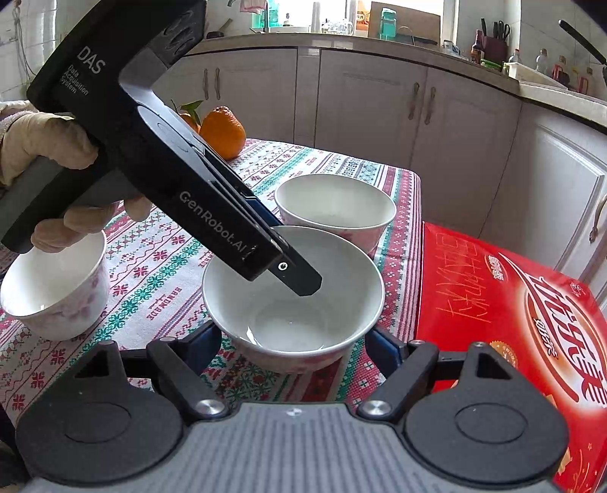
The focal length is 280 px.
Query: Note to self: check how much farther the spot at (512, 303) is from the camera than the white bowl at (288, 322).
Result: about 57 millimeters
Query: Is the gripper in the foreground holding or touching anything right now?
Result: It appears to be holding a white bowl between its two black fingers.
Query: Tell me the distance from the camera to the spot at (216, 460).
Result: about 39 millimeters
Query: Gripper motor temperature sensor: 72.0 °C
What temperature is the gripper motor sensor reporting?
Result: The gripper motor sensor reports 72.0 °C.
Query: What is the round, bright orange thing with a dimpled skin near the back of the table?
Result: Orange
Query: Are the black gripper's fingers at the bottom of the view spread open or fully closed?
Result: Partly open.
